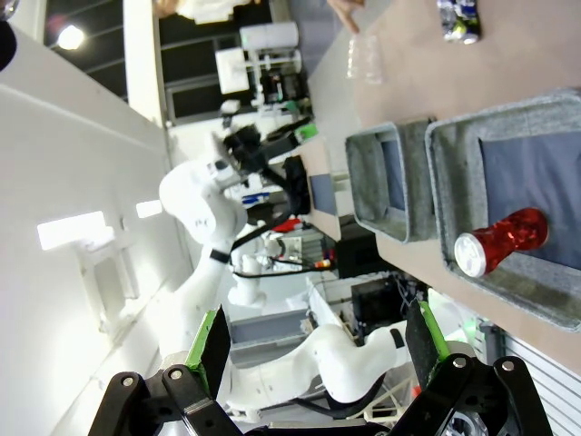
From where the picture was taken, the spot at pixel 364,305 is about 102 inches away.
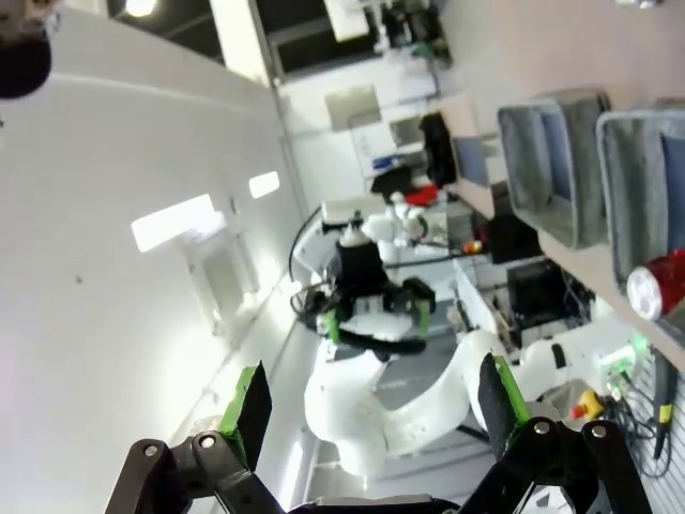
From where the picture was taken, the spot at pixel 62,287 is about 56 inches away.
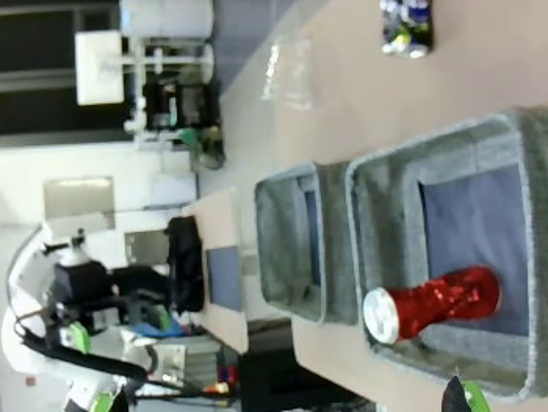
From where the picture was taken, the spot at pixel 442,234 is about 24 inches away.
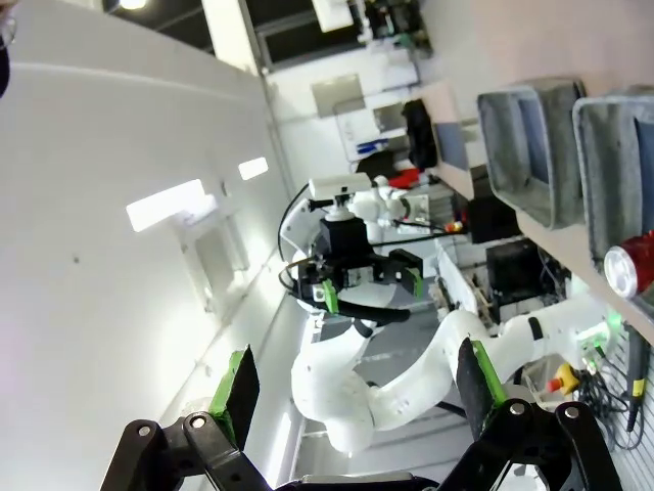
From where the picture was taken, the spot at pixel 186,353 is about 88 inches away.
